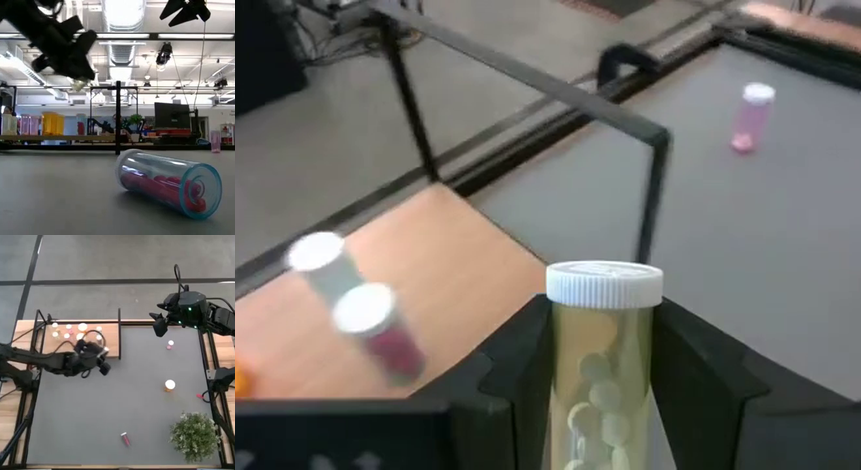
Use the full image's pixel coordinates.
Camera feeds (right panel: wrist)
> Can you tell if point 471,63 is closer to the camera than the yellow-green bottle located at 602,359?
nope
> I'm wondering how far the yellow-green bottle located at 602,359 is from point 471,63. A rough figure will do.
Best guess: 248 centimetres.
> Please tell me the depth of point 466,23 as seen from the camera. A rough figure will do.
266 centimetres, roughly.
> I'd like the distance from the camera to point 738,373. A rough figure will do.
Depth: 6 centimetres.
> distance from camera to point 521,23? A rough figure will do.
The depth is 260 centimetres.
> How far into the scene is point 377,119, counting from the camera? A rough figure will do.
The depth is 204 centimetres.
